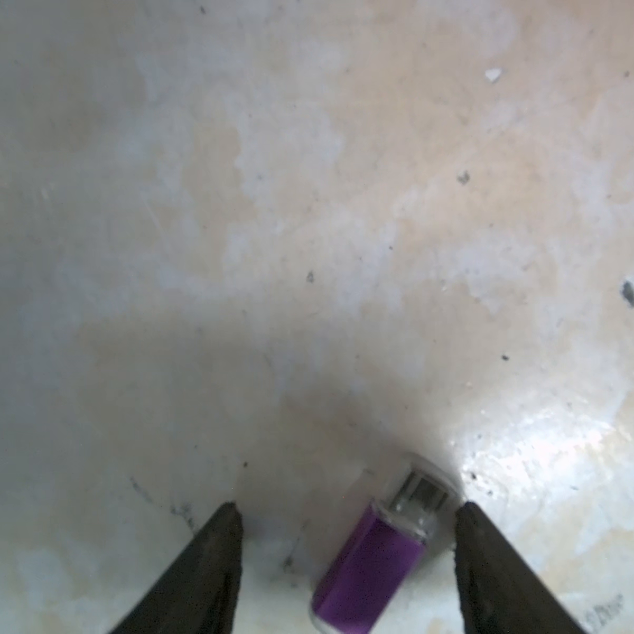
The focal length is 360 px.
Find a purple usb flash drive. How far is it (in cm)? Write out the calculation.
Location: (383, 549)
Endpoints: (351, 532), (411, 570)
Span in the image = sqrt((411 - 351)^2 + (570 - 532)^2) = 71 px
Real span ≈ 1.7 cm
Depth = focal length * real span / span in the image = 360 * 1.7 / 71 = 8.6 cm
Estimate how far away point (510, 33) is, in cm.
8.1
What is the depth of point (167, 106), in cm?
8.3
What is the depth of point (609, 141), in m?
0.084
